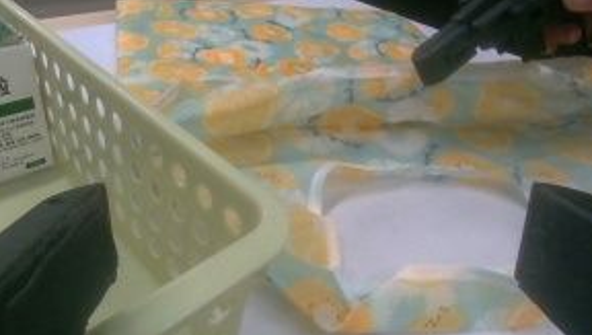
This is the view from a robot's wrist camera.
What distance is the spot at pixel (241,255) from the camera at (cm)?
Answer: The spot at pixel (241,255) sits about 11.5 centimetres away.
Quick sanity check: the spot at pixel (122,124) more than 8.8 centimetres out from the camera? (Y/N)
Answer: Y
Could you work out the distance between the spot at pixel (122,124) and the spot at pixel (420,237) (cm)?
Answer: 17.4 centimetres
